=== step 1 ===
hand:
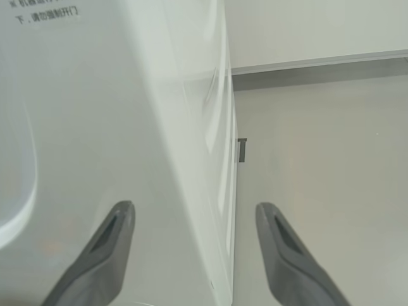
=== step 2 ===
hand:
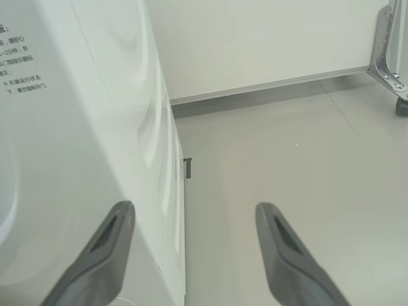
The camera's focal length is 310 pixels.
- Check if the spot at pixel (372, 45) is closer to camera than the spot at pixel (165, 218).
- No
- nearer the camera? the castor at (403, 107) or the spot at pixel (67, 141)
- The spot at pixel (67, 141)
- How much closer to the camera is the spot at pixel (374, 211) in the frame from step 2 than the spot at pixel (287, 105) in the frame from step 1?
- 203 millimeters
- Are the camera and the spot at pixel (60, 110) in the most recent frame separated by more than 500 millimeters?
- No
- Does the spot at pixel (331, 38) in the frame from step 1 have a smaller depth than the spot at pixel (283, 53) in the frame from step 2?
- Yes
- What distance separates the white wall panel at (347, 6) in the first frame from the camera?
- 707 millimeters
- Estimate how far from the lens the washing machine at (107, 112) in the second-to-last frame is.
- 155 millimeters
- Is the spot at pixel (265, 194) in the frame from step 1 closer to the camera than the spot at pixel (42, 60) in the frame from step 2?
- No
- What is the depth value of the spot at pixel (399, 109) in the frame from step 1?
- 730 millimeters
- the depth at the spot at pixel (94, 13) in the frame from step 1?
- 124 millimeters
